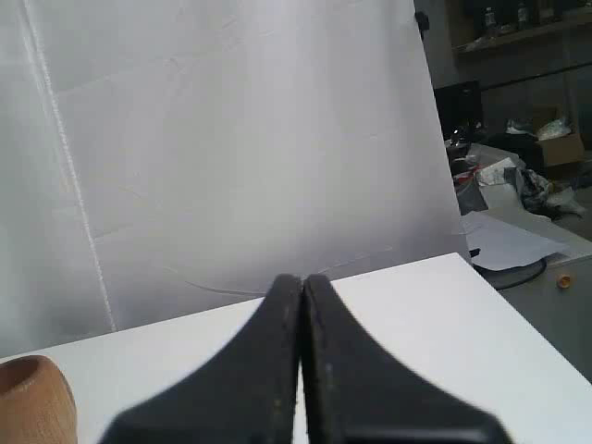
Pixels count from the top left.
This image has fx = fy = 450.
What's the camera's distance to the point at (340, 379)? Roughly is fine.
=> The point at (340, 379) has a depth from the camera of 7 centimetres.
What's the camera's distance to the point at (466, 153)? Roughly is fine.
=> The point at (466, 153) has a depth from the camera of 354 centimetres.
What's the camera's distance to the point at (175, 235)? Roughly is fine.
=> The point at (175, 235) has a depth from the camera of 82 centimetres.
